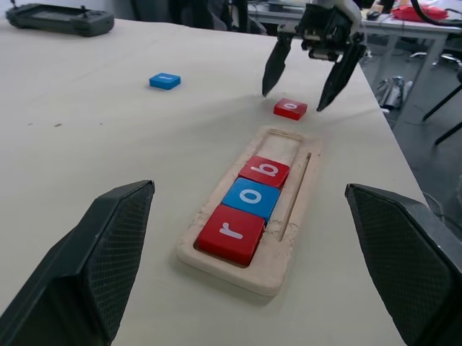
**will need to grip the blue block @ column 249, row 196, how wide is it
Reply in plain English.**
A grasp on the blue block @ column 249, row 196 requires a jaw opening of about 3.5cm.

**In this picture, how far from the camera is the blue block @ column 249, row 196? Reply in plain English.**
The depth of the blue block @ column 249, row 196 is 20.2cm.

